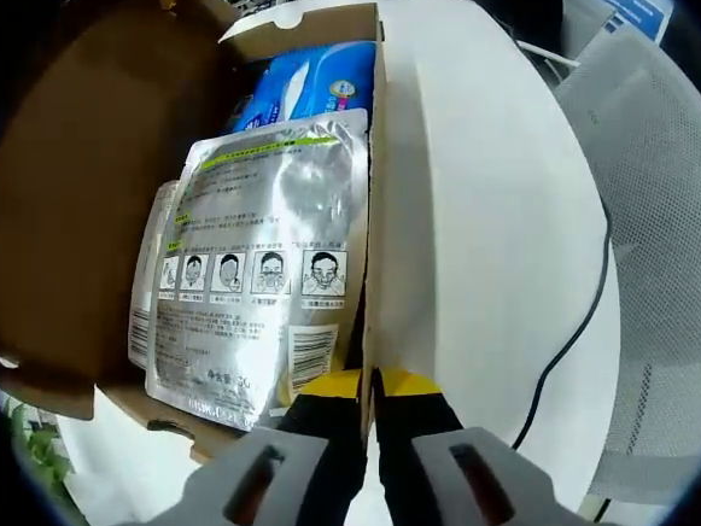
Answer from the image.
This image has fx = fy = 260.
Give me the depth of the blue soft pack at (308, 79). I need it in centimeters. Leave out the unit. 14.0
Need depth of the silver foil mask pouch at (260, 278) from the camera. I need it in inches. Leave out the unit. 3.9
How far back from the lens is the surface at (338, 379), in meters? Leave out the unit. 0.090
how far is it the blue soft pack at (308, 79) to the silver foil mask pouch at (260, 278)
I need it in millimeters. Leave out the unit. 138
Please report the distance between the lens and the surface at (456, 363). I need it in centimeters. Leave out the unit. 13.7
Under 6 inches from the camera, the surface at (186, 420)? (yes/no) yes
